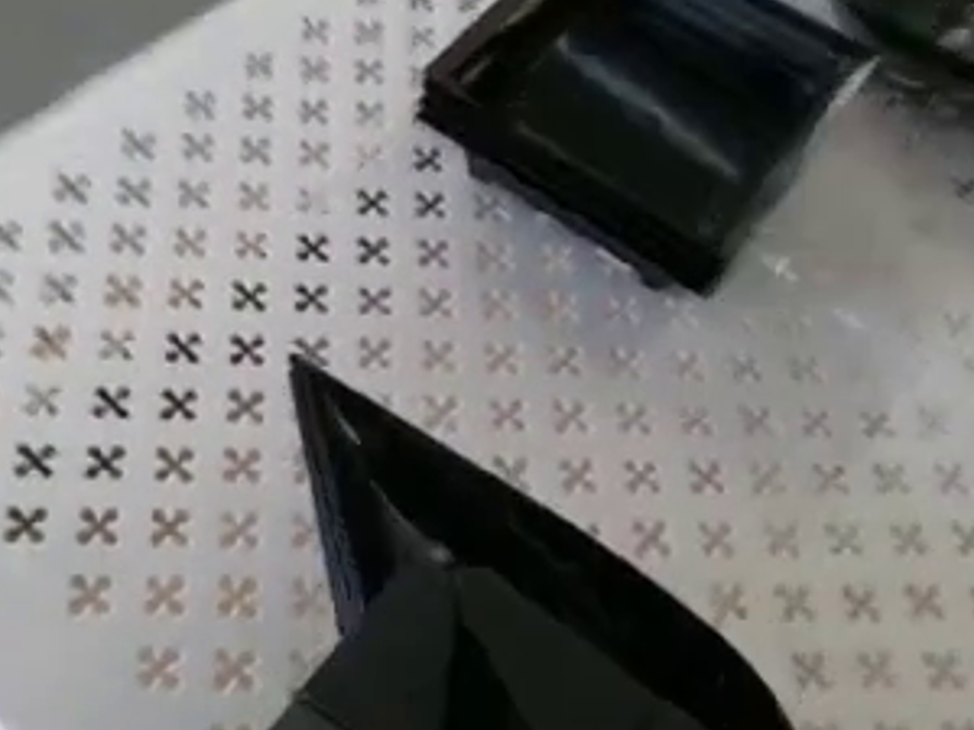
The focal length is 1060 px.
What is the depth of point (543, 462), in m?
0.18
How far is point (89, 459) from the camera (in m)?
0.17
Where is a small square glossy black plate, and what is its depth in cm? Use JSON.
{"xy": [631, 92], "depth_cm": 20.9}
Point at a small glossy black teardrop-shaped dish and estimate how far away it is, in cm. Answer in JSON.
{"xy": [413, 507], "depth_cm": 14.8}
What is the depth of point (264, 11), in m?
0.23
